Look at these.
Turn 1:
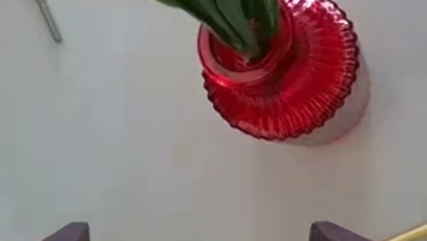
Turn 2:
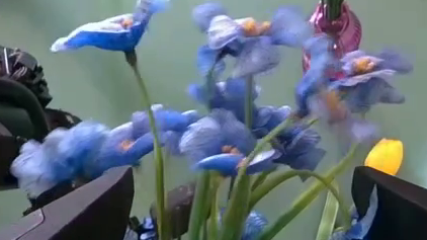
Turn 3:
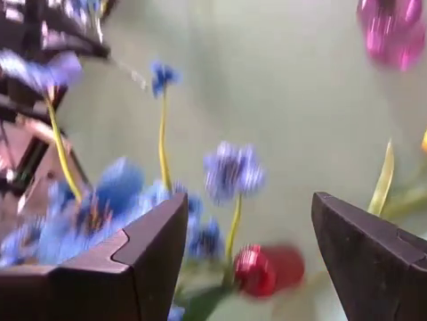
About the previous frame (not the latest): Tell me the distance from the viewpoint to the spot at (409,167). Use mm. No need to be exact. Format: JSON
{"answer_mm": 357}
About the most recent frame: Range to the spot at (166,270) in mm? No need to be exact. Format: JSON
{"answer_mm": 77}
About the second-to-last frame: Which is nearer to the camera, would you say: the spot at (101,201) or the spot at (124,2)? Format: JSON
{"answer": "spot at (101,201)"}
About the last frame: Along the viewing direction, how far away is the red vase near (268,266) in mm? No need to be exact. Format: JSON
{"answer_mm": 314}
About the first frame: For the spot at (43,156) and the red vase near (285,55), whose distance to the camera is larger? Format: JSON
{"answer": "spot at (43,156)"}
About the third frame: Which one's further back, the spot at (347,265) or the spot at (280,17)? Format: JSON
{"answer": "spot at (280,17)"}
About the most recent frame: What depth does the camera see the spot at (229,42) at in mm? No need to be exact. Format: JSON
{"answer_mm": 518}
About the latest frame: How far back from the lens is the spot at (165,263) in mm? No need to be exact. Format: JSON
{"answer_mm": 76}
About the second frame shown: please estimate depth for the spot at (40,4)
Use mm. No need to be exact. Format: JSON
{"answer_mm": 647}
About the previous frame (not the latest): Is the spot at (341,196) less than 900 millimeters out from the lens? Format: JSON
{"answer": true}
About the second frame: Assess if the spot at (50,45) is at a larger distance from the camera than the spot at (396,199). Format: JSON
{"answer": true}
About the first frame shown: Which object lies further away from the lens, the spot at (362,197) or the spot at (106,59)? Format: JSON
{"answer": "spot at (106,59)"}
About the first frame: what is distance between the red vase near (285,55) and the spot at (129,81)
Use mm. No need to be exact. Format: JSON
{"answer_mm": 181}
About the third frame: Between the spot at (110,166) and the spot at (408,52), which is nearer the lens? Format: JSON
{"answer": "spot at (408,52)"}
